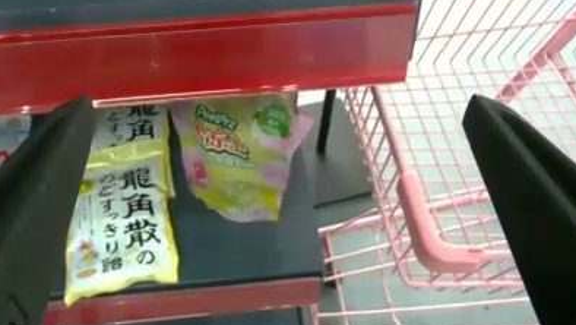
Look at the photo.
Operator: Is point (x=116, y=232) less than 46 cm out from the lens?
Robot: no
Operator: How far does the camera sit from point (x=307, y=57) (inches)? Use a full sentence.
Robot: The distance between the lens and point (x=307, y=57) is 9.6 in.
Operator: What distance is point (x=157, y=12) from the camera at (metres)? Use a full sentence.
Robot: In this image, the depth of point (x=157, y=12) is roughly 0.219 m.
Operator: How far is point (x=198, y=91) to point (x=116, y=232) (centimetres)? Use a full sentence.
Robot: The distance from point (x=198, y=91) to point (x=116, y=232) is 41.4 cm.
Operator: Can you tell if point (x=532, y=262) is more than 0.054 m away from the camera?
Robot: yes
